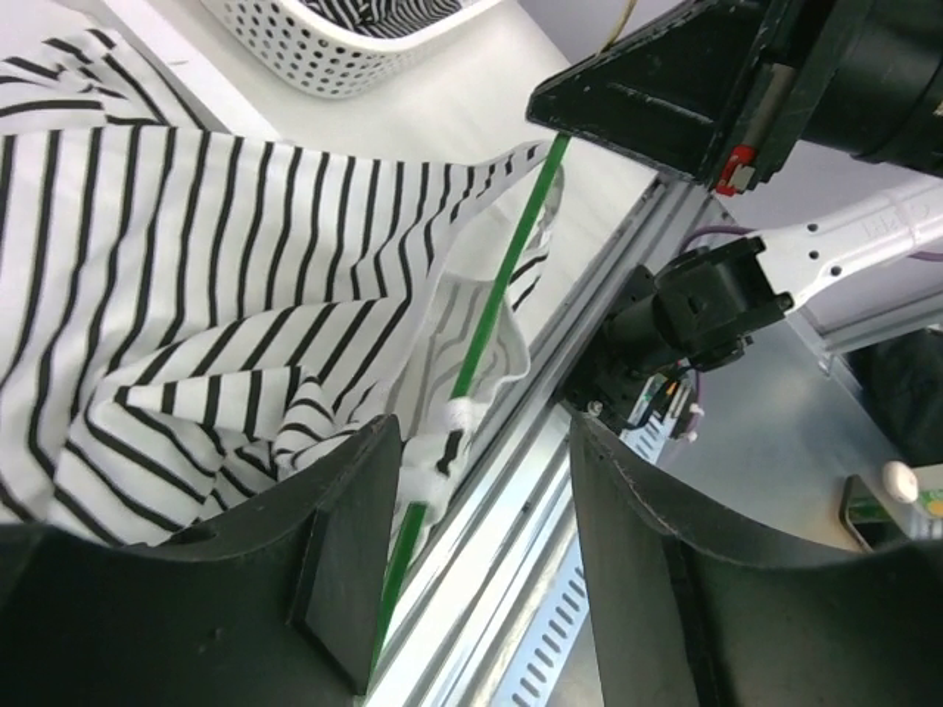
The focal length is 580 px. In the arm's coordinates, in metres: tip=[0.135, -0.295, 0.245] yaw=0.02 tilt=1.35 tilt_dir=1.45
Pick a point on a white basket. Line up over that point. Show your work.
White basket: pixel (326, 59)
Going straight down, the gripper lands at: (269, 535)
Offset right in the image ≈ -0.026 m (measured in the arm's xy plane; from this camera angle, the point appears right of the landing spot)
Offset up in the image ≈ 0.311 m
Image right, in the arm's axes = (cos(yaw), sin(yaw)) = (cos(0.02), sin(0.02)) = (1.000, 0.020)
Image up, in the arm's axes = (-sin(yaw), cos(yaw)) = (-0.020, 1.000)
Move = offset right × image right + offset up × image up = -0.026 × (1.000, 0.020) + 0.311 × (-0.020, 1.000) = (-0.032, 0.310) m
New position = tip + move = (0.135, -0.295) + (-0.032, 0.310) = (0.103, 0.015) m
Distance to move = √((-0.032)² + 0.310²) = 0.312 m
Lined up before moving (within 0.02 m)? 0.312 ≥ 0.02, so no
